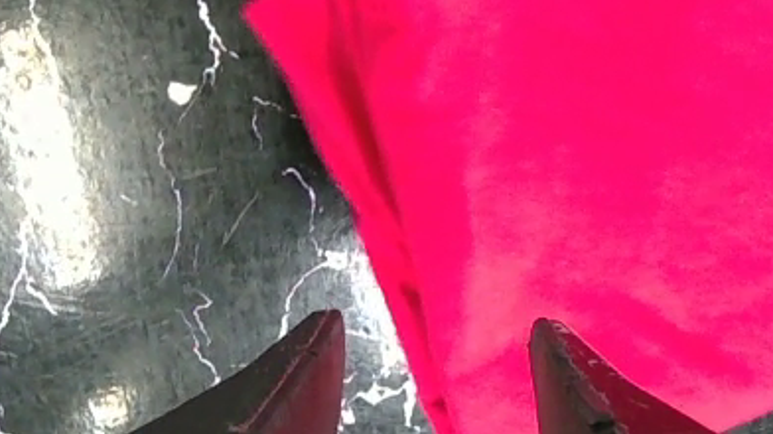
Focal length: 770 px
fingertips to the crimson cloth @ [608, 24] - 3.2 inches
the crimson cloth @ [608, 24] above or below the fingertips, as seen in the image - above
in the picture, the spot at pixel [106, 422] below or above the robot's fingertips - below
